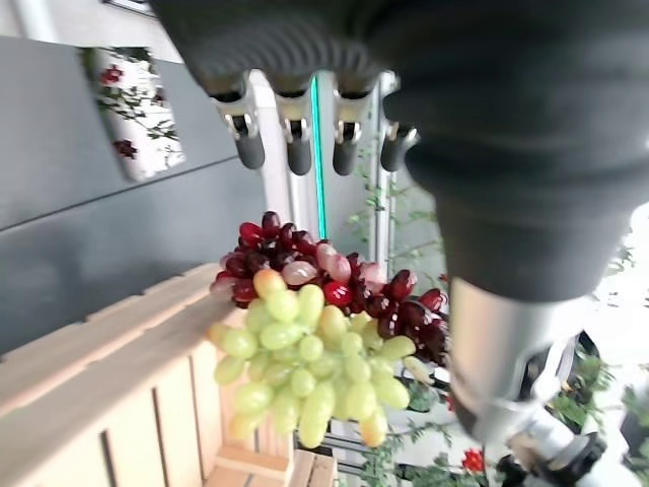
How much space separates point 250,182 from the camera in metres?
0.66

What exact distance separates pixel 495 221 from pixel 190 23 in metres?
0.07

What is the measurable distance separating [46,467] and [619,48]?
0.24 m

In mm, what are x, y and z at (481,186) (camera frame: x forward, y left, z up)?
(58, -27, 14)

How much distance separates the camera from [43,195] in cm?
28.2

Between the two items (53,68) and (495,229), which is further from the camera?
(53,68)

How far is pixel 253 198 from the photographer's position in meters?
0.67

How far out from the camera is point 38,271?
280 mm

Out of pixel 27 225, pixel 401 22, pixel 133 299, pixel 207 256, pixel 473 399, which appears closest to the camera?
pixel 401 22

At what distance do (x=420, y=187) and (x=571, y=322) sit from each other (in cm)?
4.7

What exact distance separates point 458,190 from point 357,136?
110mm

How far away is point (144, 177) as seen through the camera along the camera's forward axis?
0.39 m

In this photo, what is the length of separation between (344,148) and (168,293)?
0.985 ft

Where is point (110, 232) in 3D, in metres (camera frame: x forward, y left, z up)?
(0.349, 0.240, 0.031)

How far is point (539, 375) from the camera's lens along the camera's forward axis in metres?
0.08

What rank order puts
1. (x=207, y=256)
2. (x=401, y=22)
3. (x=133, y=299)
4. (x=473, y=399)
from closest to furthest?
(x=401, y=22) → (x=473, y=399) → (x=133, y=299) → (x=207, y=256)

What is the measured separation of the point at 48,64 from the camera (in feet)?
0.92

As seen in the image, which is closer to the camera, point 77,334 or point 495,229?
point 495,229

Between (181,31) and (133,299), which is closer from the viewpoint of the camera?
(181,31)

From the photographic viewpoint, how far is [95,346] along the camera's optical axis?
25.4cm

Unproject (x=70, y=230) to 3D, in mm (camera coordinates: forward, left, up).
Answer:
(307, 249, 30)

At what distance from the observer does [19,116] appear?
0.857ft

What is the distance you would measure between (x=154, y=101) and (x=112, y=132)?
8.1 cm
